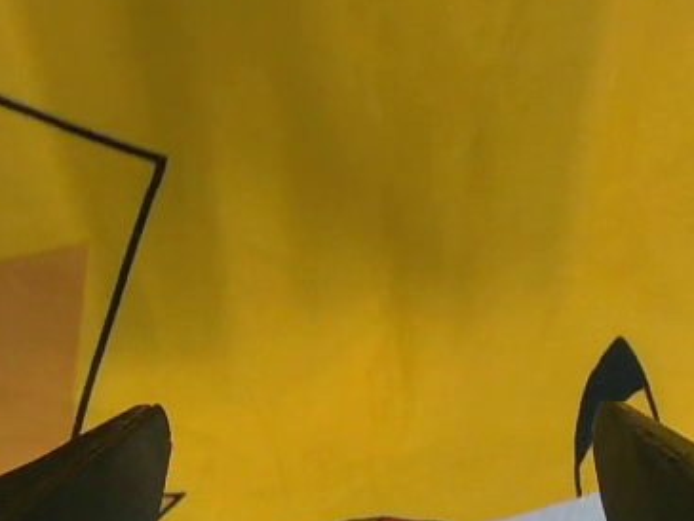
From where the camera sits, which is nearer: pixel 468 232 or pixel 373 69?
pixel 373 69

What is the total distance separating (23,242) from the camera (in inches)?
5.71

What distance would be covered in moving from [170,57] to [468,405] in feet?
0.402

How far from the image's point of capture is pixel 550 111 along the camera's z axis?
15.9 centimetres

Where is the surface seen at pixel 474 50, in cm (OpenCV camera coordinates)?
(2.5, -4.1, 14.8)

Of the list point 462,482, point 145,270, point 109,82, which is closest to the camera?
point 109,82

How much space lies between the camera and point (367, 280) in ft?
0.562

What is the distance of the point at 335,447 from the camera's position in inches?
7.88

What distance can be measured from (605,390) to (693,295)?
1.47 inches

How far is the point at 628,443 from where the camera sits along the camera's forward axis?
124 millimetres

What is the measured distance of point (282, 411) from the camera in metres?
0.187

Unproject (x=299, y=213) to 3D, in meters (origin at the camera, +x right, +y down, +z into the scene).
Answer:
(-0.010, -0.009, 0.157)

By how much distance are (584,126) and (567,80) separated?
13 millimetres

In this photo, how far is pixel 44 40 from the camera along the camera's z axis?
0.127 metres

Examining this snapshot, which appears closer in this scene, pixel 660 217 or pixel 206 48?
pixel 206 48

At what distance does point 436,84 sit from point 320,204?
0.034 m

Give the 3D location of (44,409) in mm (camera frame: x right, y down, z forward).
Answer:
(-68, 34, 168)

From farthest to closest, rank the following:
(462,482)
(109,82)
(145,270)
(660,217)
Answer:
(462,482) > (660,217) > (145,270) > (109,82)

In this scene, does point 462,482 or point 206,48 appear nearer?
point 206,48

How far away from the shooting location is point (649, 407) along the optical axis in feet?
0.750

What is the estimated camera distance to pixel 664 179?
0.584 feet

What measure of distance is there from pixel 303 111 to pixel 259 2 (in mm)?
21

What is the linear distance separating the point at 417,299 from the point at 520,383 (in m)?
0.049
